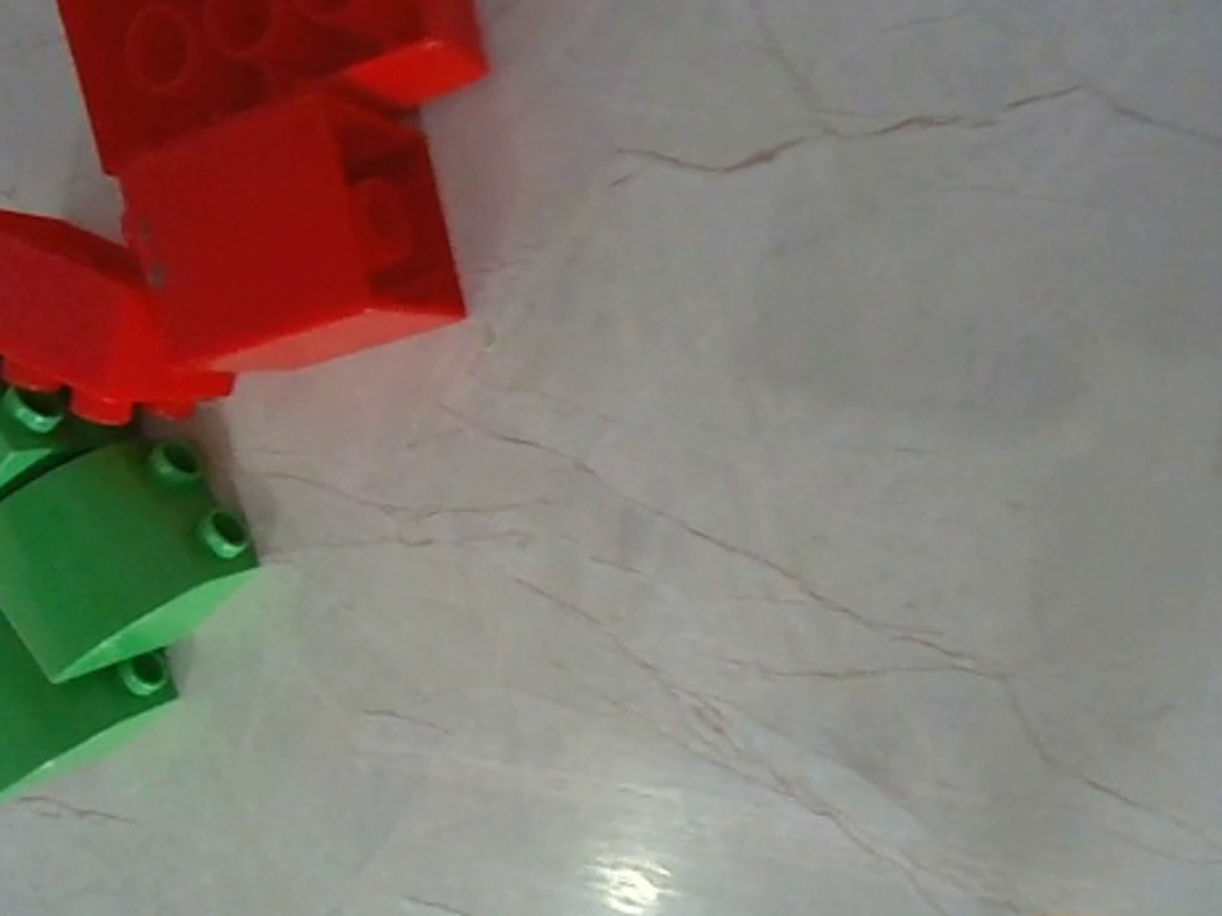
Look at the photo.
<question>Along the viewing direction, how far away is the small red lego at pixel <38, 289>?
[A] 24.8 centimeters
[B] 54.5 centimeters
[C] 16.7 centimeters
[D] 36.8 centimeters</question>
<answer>C</answer>
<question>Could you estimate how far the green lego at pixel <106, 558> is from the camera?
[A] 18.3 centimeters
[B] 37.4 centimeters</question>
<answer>A</answer>
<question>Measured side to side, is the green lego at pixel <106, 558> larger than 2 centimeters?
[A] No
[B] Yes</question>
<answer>B</answer>
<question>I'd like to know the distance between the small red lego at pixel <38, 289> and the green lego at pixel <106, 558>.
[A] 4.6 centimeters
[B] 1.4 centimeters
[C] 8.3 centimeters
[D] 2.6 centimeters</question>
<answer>A</answer>
